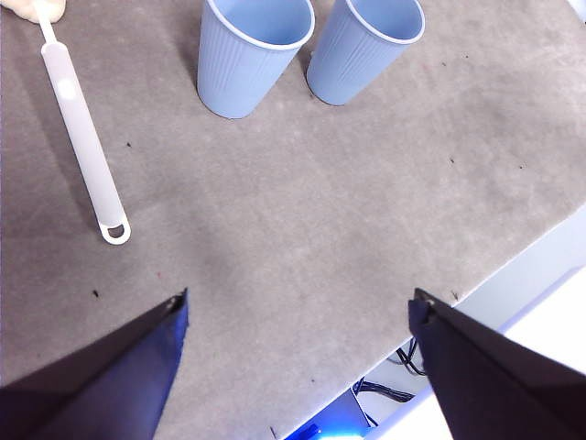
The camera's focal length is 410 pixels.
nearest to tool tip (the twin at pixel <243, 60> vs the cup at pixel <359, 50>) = The twin.
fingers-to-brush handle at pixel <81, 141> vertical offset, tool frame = 19 millimeters up.
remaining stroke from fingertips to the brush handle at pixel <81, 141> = 192 millimeters.
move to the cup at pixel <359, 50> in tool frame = 50 millimeters right, then 83 millimeters up, then 268 millimeters forward.
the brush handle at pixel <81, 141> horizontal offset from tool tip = 160 millimeters left.
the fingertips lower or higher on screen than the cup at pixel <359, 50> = Lower.
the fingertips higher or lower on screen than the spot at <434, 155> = Lower.
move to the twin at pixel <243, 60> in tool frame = 41 millimeters left, then 75 millimeters up, then 211 millimeters forward.
